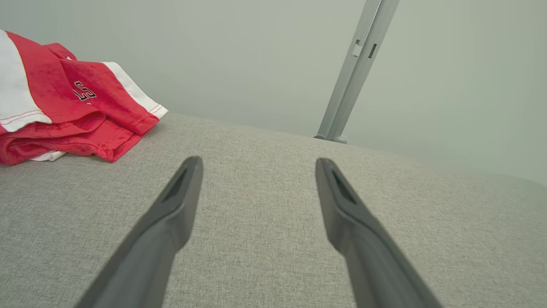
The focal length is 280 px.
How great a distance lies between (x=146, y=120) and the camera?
341mm

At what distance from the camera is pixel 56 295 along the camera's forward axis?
0.565 ft

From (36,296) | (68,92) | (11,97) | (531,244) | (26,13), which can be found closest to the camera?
(36,296)

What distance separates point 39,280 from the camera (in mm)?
176

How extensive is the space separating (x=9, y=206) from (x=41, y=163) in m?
0.061

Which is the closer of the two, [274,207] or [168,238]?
[168,238]

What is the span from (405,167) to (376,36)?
0.374 metres

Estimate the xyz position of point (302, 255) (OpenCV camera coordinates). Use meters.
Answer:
(0.026, 0.090, 0.252)

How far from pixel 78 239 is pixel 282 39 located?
1.937 ft

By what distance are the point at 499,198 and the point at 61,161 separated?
60.8 centimetres

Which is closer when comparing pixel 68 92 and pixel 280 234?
pixel 280 234

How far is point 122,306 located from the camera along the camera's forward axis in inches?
2.14

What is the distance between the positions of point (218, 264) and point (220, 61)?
0.556m

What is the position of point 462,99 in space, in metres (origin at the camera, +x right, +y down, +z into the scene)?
(0.503, -0.146, 0.779)

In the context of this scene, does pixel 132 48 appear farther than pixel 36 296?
Yes

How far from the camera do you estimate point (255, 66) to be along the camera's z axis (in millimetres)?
685

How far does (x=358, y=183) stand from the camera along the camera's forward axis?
0.375 meters

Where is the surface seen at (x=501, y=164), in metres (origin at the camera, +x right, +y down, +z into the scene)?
(0.699, 0.033, 0.900)

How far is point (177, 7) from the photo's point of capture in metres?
0.601

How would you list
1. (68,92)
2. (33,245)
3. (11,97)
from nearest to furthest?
(33,245) → (11,97) → (68,92)

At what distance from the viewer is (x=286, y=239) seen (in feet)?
0.863

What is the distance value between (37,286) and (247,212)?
0.174 meters

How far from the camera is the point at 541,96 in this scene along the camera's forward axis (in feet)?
2.576
